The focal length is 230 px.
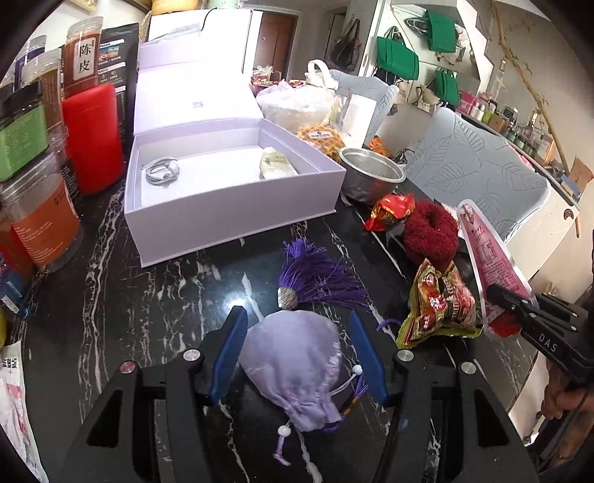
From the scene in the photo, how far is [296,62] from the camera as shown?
103.87 inches

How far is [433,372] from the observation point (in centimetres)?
5.9

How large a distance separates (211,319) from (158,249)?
77 millimetres

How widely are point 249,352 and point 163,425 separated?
80mm

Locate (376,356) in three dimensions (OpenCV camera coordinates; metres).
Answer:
(0.029, 0.038, 0.073)

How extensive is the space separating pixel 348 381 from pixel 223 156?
34.3 centimetres

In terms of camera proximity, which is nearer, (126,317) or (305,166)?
(126,317)

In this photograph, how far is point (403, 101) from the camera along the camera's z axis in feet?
5.60

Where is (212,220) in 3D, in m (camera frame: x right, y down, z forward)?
(-0.071, -0.026, 0.184)

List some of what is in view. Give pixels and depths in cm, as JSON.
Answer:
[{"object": "box", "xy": [238, 208], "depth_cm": 19.1}, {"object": "lilac pouch", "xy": [297, 362], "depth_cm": 11.2}]

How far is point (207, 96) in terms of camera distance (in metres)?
0.31

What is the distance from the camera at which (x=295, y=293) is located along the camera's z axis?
6.82 inches

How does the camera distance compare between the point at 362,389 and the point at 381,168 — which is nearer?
the point at 362,389

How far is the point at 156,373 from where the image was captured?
6.1cm

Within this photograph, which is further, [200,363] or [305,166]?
[305,166]

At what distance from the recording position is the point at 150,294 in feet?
0.51

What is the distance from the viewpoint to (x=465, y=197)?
478mm

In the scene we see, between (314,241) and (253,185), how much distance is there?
0.09 meters
